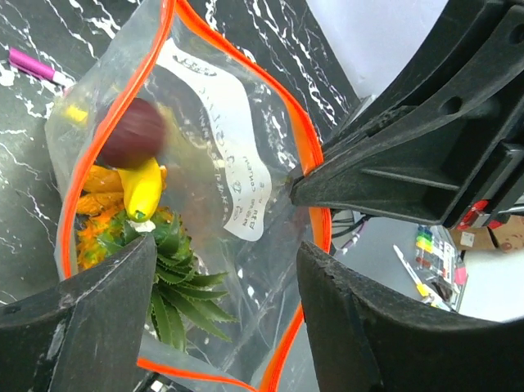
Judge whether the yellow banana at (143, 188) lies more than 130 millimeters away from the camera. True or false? True
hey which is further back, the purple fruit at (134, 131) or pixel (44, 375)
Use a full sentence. From the camera's viewpoint, the farther of the purple fruit at (134, 131) and pixel (44, 375) is the purple fruit at (134, 131).
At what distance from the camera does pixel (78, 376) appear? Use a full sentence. The camera is separated from pixel (78, 376) by 73 millimeters.
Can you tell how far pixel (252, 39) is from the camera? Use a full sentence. The distance from the camera to pixel (252, 39) is 547 millimeters.
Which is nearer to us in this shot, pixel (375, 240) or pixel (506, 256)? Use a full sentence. Depth-wise, of pixel (375, 240) and pixel (506, 256), the nearer is pixel (375, 240).
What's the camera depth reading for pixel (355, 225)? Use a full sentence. Pixel (355, 225) appears at a camera distance of 561 millimeters.
